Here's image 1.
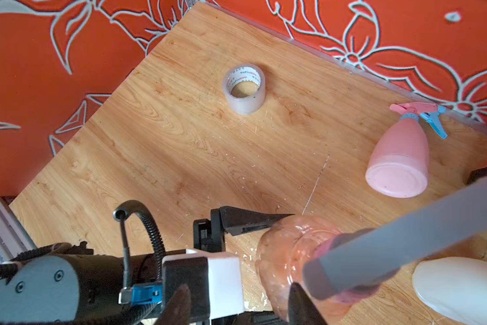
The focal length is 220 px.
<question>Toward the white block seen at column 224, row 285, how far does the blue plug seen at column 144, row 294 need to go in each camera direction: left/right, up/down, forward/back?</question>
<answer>right by 4.9cm, up by 0.5cm and forward by 0.1cm</answer>
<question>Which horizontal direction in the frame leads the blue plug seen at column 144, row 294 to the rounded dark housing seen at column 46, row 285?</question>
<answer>left</answer>
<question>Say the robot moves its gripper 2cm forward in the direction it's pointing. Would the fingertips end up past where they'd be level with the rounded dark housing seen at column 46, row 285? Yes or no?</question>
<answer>no</answer>
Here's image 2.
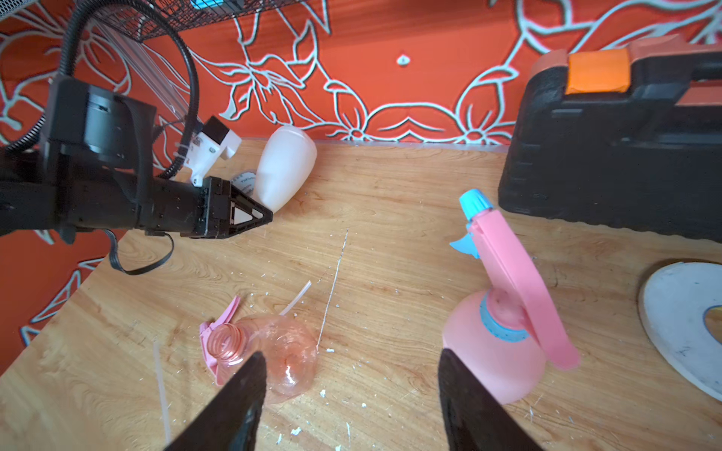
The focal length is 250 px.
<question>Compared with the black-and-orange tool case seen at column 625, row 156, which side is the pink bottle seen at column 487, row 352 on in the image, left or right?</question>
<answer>left</answer>
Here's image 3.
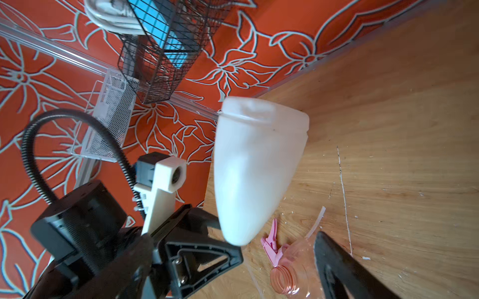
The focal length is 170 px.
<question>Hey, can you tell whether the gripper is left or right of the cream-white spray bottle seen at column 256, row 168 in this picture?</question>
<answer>left</answer>
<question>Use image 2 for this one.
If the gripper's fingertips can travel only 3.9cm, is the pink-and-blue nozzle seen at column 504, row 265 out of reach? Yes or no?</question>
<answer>yes</answer>
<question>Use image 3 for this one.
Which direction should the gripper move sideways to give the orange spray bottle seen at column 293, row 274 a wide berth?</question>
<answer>left</answer>
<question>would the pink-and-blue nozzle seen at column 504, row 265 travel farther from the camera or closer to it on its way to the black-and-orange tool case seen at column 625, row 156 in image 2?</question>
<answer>farther</answer>
